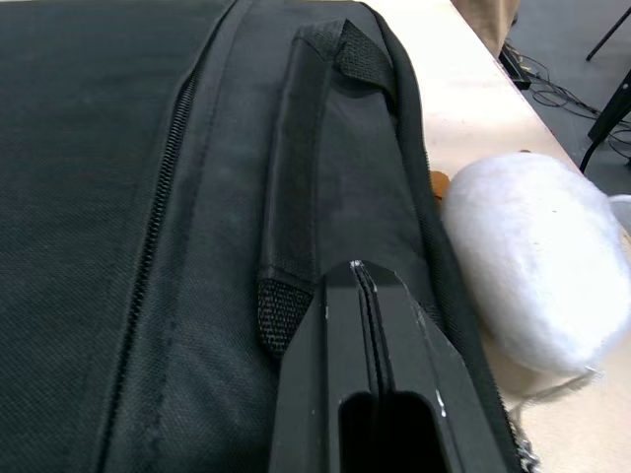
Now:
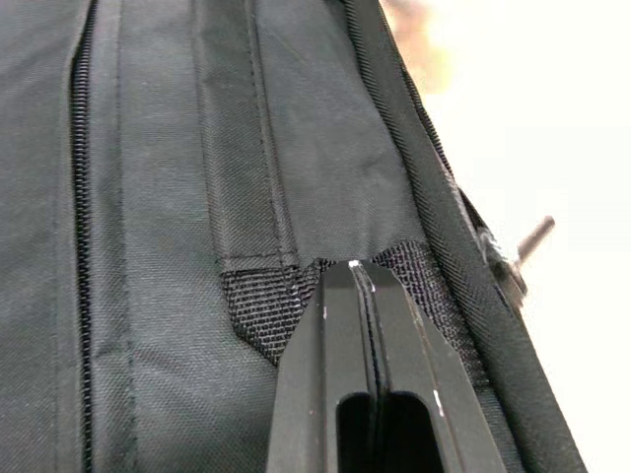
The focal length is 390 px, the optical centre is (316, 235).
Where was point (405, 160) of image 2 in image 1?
[432, 273]
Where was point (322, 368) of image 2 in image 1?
on the gripper
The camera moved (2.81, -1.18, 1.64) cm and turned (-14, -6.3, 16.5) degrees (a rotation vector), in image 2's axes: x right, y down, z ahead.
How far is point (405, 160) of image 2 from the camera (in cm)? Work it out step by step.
Match in image 1: (432, 273)
Lens distortion: small
Without the rotation = (432, 273) rotated by (14, 6.3, -16.5) degrees = (475, 135)
Shift in x = 475 − 405 = 70 px
Pixels from centre = 475 − 316 = 159 px
Depth = (focal length × move right − pixels from centre × move ahead) / shift = (390 × 2.81 − 159 × 1.64) / 70 = (1095.9 − 260.76) / 70 = 835.14 / 70 = 11.9 cm
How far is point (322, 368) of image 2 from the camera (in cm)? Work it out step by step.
Match in image 1: it moves with the camera, so can't triangulate
Depth ≈ 6.2 cm
